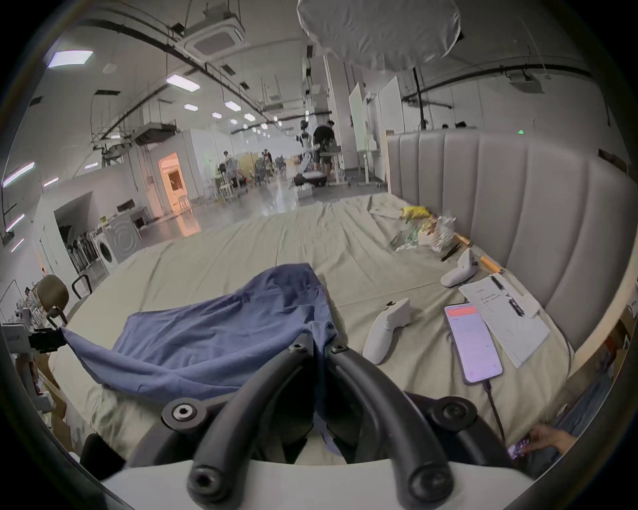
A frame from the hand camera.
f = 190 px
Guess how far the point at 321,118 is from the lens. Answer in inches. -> roughly 232.0 inches
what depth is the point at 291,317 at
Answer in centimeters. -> roughly 35.4 centimeters
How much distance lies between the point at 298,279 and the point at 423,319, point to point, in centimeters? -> roughly 27.3 centimeters
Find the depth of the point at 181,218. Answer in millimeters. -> roughly 4451 millimeters
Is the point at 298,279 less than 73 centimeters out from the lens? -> yep
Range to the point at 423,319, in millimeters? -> roughly 304 millimeters
